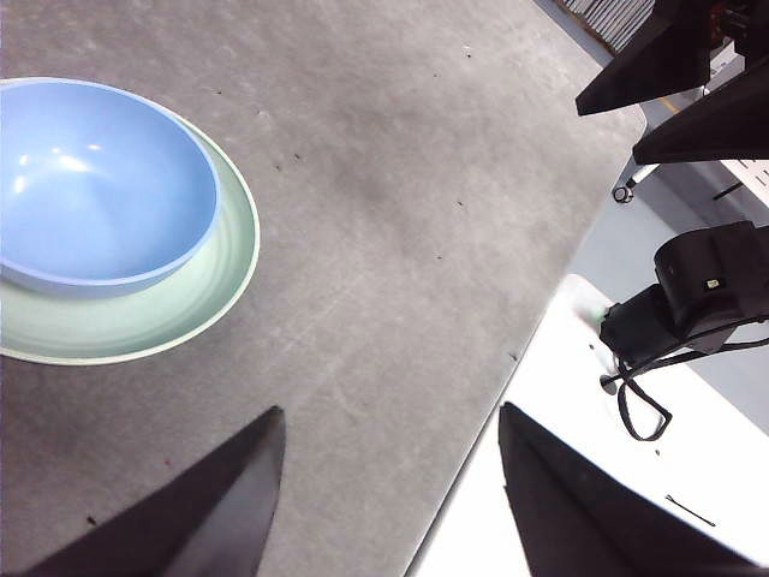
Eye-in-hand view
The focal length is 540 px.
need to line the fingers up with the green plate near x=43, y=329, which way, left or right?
left
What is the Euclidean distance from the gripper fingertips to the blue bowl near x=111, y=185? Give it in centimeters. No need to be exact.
31
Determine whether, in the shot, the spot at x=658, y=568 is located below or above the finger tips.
below
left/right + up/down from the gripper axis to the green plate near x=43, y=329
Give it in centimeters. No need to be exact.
left: 18, down: 5
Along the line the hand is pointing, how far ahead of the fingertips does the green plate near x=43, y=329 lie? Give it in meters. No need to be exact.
0.15
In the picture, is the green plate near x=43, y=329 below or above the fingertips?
above
